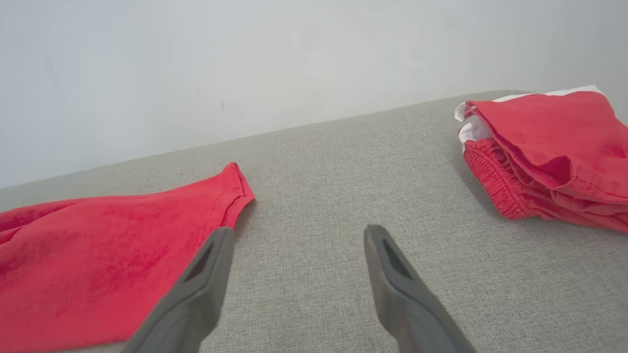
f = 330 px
Which sits further from the lens, point (431,103) or point (235,351)?
=> Point (431,103)
Find out if point (607,231) is farther than 5 inches from the camera
Return a boolean.
=> True
So how far away from us is point (204,111) in this picture?
=> Around 25 inches
Say the depth of point (76,175).
=> Around 18 inches
